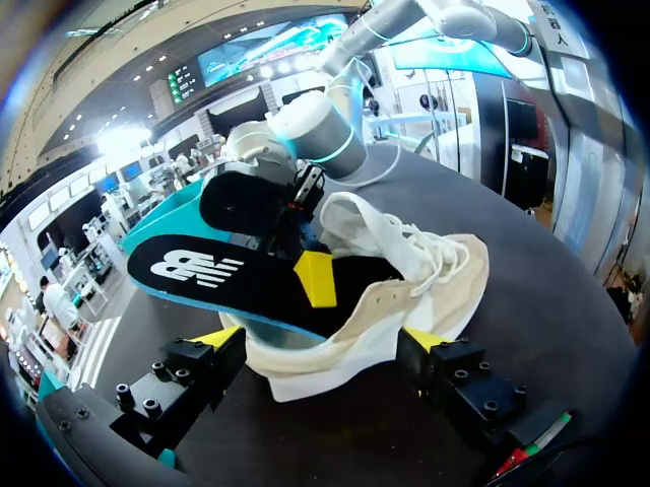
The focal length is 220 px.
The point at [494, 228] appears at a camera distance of 11 inches.
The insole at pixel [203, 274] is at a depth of 5 inches.
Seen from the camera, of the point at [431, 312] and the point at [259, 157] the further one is the point at [259, 157].
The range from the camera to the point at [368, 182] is 22 inches.
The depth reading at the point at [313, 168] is 7 inches.
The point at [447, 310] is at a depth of 6 inches.
